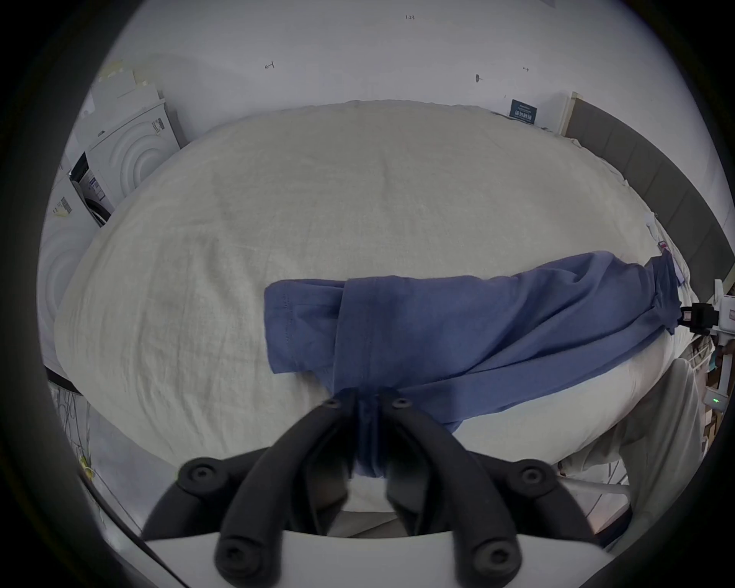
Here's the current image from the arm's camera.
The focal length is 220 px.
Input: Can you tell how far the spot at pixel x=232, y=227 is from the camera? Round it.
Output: around 21cm
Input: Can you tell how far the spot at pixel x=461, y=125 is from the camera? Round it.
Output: around 43cm
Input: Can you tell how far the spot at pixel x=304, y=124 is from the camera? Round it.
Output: around 43cm
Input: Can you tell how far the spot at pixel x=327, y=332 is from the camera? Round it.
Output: around 13cm
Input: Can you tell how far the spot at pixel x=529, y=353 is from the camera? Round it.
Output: around 13cm
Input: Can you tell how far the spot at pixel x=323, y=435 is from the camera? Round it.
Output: around 7cm
